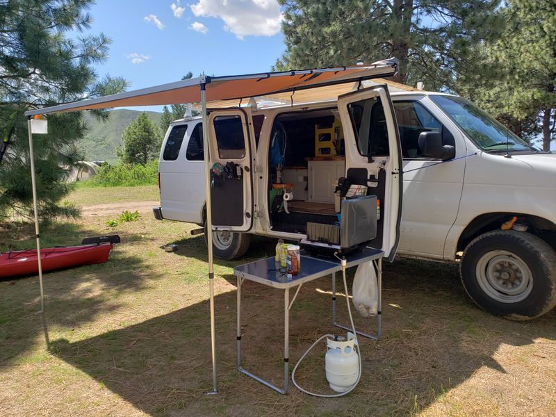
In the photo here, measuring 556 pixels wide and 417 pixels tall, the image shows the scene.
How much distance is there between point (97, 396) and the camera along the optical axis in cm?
288

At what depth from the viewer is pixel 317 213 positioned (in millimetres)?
5375

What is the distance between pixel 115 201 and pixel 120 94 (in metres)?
11.7

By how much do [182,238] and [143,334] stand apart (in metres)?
4.14

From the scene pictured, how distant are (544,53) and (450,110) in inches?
410

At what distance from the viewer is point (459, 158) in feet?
13.3

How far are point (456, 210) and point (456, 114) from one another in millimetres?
1090

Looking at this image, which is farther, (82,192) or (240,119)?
(82,192)

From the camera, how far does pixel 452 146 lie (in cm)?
410

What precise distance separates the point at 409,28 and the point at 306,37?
2803 millimetres

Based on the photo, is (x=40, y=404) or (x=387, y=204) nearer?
(x=40, y=404)

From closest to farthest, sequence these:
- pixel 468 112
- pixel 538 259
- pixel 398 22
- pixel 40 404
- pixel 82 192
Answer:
pixel 40 404 < pixel 538 259 < pixel 468 112 < pixel 398 22 < pixel 82 192

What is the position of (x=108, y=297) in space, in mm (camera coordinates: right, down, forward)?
(-1981, 1046, 4828)

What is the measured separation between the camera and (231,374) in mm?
3107

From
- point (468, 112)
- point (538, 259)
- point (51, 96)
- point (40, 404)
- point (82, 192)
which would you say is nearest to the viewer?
point (40, 404)

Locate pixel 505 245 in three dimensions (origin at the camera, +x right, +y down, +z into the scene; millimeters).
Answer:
(2079, 340, 3768)

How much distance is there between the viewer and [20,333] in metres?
3.90

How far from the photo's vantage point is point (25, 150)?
22.9ft

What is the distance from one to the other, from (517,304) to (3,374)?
4.36 m

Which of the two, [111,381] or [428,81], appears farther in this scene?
[428,81]

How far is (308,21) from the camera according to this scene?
38.4 feet

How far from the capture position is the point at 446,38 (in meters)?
10.2

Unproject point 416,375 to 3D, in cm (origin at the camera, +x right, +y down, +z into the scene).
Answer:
(102, 123, 303)
